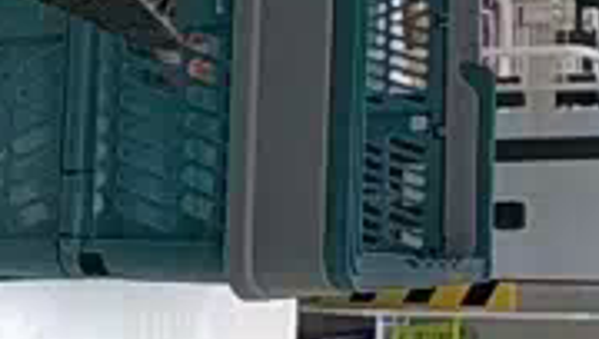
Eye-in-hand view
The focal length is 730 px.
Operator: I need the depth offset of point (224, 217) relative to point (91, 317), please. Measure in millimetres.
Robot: -180 millimeters
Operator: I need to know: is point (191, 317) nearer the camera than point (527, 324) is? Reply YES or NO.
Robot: YES
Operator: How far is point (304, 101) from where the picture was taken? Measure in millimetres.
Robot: 317 millimeters
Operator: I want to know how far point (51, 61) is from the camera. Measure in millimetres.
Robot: 393 millimeters
